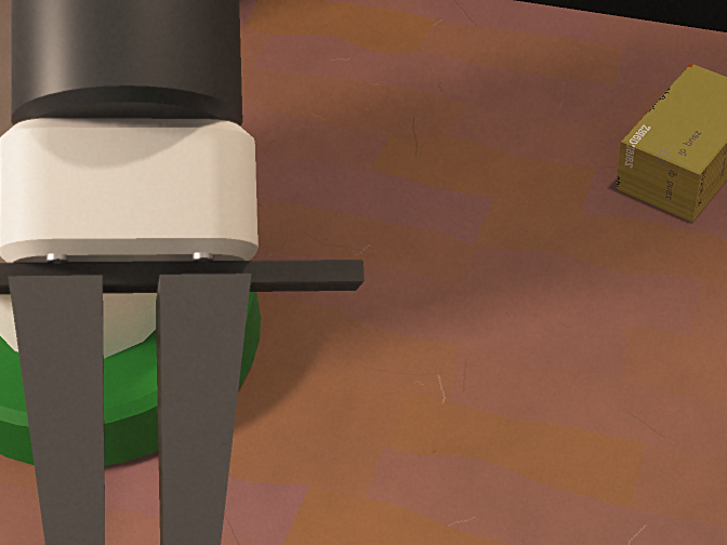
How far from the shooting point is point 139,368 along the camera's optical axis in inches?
23.54

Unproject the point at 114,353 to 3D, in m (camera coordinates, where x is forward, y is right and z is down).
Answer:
(0.603, -0.101, 0.033)

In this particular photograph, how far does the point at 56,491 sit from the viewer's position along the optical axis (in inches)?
13.20

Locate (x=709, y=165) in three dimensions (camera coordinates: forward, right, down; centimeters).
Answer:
(66.7, 15.4, -4.7)

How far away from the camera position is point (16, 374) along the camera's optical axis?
1.965ft

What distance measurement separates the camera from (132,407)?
587mm

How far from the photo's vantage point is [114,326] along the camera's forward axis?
0.59 metres

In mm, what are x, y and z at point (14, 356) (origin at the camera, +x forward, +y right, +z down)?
(606, -142, 34)

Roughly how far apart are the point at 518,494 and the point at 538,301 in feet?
0.34

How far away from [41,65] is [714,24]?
3.089ft

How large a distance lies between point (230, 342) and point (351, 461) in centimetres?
26.7

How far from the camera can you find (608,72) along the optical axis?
0.76m

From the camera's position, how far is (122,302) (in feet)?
1.92

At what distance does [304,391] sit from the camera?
0.63 m

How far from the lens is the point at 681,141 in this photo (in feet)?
2.22
